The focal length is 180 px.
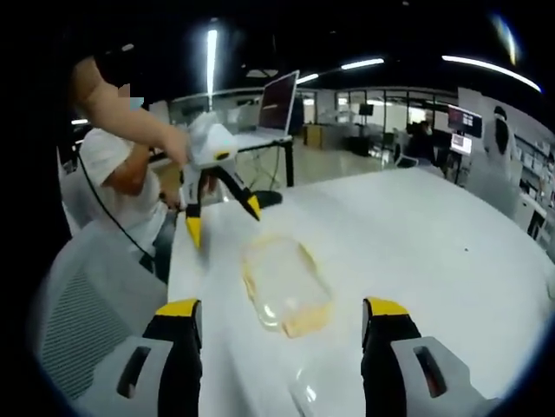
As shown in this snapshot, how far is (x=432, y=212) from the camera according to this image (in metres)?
0.417

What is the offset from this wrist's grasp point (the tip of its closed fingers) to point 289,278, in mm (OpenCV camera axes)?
(2, 45, 145)

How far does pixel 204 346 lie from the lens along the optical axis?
0.171 meters

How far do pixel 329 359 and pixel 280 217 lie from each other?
1.057ft

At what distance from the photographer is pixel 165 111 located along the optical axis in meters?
3.762

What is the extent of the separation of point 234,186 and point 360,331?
0.992 ft

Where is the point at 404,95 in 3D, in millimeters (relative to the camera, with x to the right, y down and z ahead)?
(3219, -3070, 3193)

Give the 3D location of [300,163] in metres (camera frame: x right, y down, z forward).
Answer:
(0.390, -0.967, 3.465)

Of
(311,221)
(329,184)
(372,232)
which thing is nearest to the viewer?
(372,232)

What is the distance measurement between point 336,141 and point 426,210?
4429 mm

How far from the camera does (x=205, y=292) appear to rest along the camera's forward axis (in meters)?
0.249

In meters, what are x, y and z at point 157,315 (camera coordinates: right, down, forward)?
(-0.066, 0.055, 0.071)

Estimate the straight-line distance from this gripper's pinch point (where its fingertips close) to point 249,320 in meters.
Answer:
0.129

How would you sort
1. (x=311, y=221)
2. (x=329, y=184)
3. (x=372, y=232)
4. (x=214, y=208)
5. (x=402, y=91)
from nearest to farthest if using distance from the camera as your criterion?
1. (x=372, y=232)
2. (x=311, y=221)
3. (x=214, y=208)
4. (x=329, y=184)
5. (x=402, y=91)

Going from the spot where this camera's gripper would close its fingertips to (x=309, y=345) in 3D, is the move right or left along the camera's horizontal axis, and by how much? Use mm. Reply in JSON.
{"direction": "right", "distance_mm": 23}

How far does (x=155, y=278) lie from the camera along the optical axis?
0.803 feet

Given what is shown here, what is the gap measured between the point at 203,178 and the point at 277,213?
0.208 metres

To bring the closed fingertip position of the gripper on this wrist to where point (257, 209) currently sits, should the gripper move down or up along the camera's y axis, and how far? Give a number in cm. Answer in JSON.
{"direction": "up", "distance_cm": 6.2}

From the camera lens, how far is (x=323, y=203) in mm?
485

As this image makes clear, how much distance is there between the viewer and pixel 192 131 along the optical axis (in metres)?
0.228

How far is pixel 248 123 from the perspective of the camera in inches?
187.57

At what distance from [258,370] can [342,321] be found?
121mm

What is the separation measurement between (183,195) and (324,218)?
305mm

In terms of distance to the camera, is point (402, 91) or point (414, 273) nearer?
point (414, 273)

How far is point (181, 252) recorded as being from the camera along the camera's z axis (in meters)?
0.330

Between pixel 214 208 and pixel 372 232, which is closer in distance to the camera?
pixel 372 232

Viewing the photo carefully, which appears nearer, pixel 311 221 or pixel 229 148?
pixel 229 148
